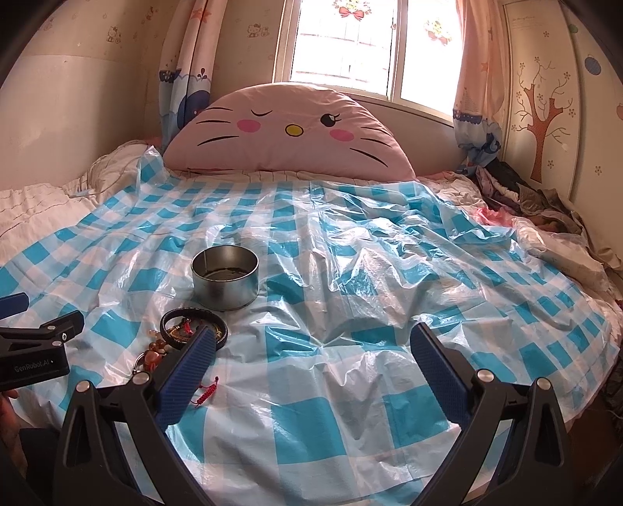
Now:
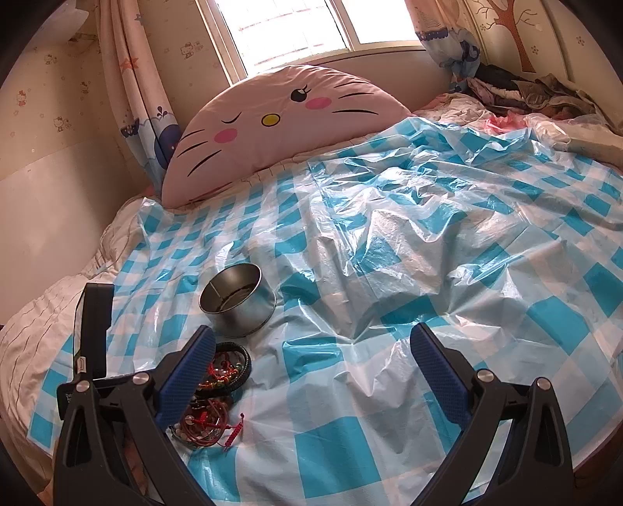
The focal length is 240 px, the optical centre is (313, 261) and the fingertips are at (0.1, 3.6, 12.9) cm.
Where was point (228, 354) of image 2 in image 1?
[203, 322]
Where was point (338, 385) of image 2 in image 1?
[317, 372]
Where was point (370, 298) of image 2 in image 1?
[347, 314]
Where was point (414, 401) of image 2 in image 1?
[374, 399]
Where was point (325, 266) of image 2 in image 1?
[314, 277]
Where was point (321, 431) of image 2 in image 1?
[297, 406]
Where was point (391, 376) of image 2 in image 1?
[359, 375]
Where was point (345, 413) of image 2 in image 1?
[322, 395]
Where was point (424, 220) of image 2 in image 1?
[403, 270]
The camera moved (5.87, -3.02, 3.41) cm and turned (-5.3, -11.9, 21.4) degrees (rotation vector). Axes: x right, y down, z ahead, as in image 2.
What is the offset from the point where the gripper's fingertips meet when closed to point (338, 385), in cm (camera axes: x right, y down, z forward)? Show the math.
In image 1: (317, 372)
Lens distortion: significant, but it mostly cancels in the depth
Corrected for the turn = (317, 372) rotated by (5.3, 11.9, -21.4) degrees = (403, 332)
Disparity in x = 403 − 338 = 65 px
Pixels from centre = 403 − 313 = 90 px
Depth = (focal length × move right − pixels from centre × move ahead) / disparity = (240 × 5.87 − 90 × 3.41) / 65 = (1408.8 − 306.9) / 65 = 1101.9 / 65 = 17.0 cm
Right of the camera ≈ 2.0 cm
Down from the camera ≈ 9.9 cm
Offset = (right, down, depth) − fingertips = (2.0, 9.9, 17.0) − (0.1, 3.6, 12.9) = (1.9, 6.3, 4.1) cm
Between the fingers? no
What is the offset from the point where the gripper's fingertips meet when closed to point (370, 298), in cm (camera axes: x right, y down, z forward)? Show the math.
In image 1: (347, 314)
Lens distortion: small
Corrected for the turn = (347, 314) rotated by (5.3, 11.9, -21.4) degrees = (412, 268)
Disparity in x = 412 − 370 = 42 px
Pixels from centre = 412 − 313 = 99 px
Depth = (focal length × move right − pixels from centre × move ahead) / disparity = (240 × 5.87 − 99 × 3.41) / 42 = (1408.8 − 337.59) / 42 = 1071.21 / 42 = 25.5 cm
Right of the camera ≈ 6.2 cm
Down from the camera ≈ 4.1 cm
Offset = (right, down, depth) − fingertips = (6.2, 4.1, 25.5) − (0.1, 3.6, 12.9) = (6.1, 0.5, 12.6) cm
Between the fingers? no
